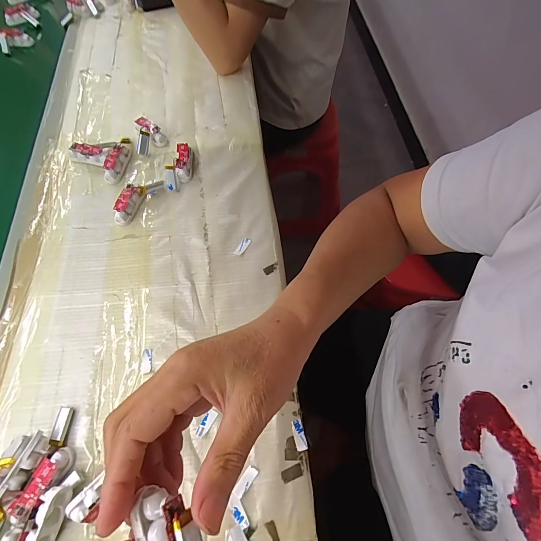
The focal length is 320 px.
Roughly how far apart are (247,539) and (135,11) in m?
0.886

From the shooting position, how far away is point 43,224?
0.422m

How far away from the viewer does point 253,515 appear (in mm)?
284

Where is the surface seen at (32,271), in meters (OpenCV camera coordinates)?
(-0.290, 0.002, 0.394)

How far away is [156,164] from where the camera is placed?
465 mm

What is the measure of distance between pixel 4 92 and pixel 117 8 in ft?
0.931

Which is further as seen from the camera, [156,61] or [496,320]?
[156,61]

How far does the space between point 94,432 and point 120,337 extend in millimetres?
94

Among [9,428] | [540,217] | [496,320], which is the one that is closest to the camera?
[540,217]

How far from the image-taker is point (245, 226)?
1.376 ft

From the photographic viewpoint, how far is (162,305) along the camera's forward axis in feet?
1.222

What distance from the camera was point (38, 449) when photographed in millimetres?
293

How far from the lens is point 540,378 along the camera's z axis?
207mm

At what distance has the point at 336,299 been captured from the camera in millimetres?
274

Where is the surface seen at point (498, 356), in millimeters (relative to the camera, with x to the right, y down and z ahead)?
(168, 63, 238)

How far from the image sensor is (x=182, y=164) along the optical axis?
444 millimetres

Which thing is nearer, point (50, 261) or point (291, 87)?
point (50, 261)

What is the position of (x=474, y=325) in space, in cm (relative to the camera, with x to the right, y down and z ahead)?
(16.4, 4.4, 26.0)

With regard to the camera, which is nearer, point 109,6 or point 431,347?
point 431,347

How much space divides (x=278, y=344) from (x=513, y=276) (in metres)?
0.174

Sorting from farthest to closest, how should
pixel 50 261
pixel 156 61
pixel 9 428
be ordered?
pixel 156 61, pixel 50 261, pixel 9 428

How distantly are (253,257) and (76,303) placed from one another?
0.700ft

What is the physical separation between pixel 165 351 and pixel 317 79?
67.7 cm
